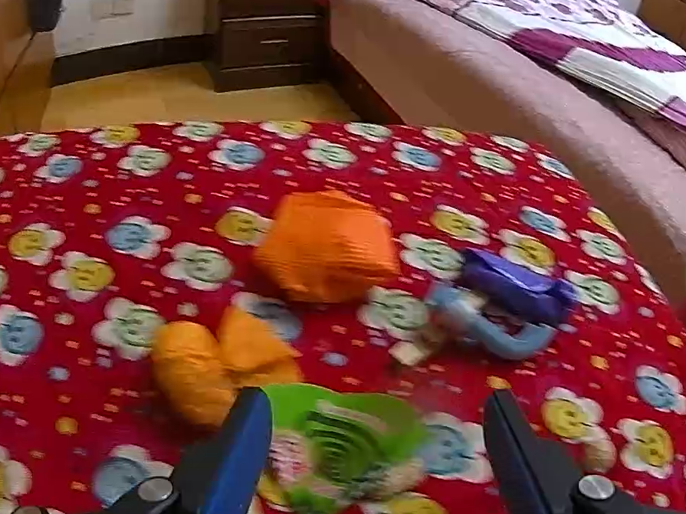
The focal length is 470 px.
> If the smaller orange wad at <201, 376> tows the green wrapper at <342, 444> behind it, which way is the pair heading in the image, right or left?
left
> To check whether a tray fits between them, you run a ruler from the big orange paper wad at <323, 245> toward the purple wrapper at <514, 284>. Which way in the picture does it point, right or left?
right
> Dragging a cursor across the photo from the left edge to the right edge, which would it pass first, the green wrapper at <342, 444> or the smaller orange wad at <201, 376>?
the smaller orange wad
